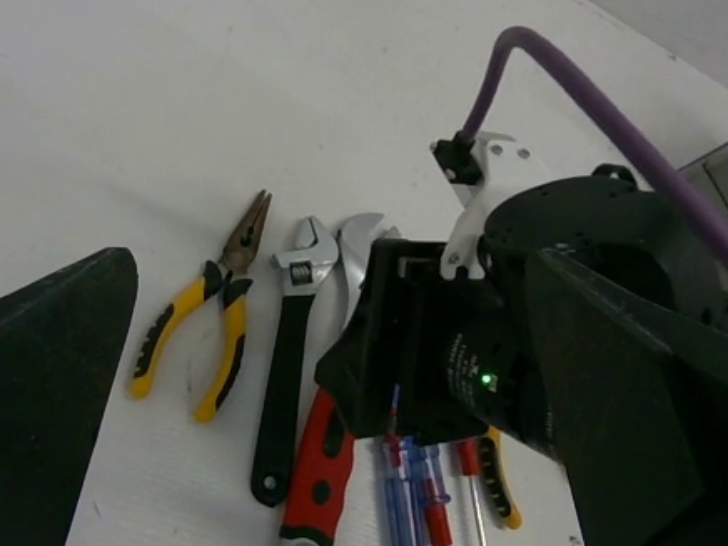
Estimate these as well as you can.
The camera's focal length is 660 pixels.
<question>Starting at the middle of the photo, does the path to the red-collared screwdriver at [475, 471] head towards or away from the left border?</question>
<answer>away from</answer>
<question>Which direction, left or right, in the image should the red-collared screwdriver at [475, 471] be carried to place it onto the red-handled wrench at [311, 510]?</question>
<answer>left</answer>
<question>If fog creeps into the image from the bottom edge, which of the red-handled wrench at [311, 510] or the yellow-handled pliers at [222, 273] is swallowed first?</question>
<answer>the red-handled wrench</answer>
